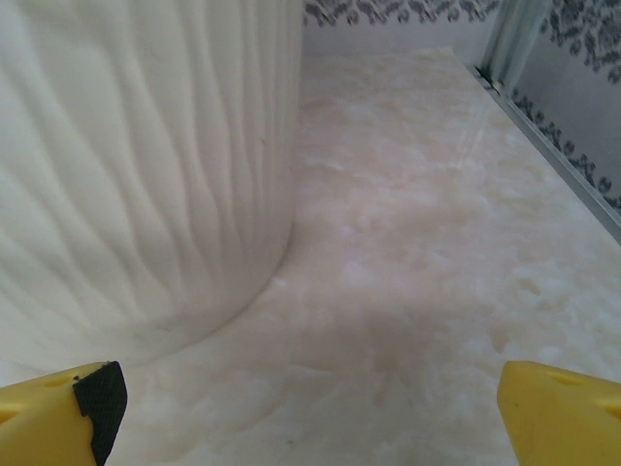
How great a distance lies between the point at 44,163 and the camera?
0.10 m

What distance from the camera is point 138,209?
12.3 cm

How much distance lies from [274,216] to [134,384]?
11.2 centimetres

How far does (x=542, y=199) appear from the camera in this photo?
0.958ft

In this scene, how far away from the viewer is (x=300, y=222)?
0.27 m

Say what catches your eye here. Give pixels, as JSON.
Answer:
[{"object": "metal rail", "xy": [573, 179]}]

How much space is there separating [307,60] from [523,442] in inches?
17.60

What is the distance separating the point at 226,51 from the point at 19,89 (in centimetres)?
5.5

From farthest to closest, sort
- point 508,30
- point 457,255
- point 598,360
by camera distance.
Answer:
point 508,30
point 457,255
point 598,360

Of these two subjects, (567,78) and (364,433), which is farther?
(567,78)

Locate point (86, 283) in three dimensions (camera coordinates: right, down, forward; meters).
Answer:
(-0.083, 0.017, 0.140)

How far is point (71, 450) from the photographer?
0.07 metres

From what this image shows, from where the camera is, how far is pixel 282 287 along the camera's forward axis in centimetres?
23.6

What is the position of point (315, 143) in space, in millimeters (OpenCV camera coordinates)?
(5, -83, 338)

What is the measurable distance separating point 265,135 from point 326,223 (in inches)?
4.90

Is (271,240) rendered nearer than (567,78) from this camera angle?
Yes

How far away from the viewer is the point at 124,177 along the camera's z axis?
0.11m

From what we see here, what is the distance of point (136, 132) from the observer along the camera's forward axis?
0.343 feet
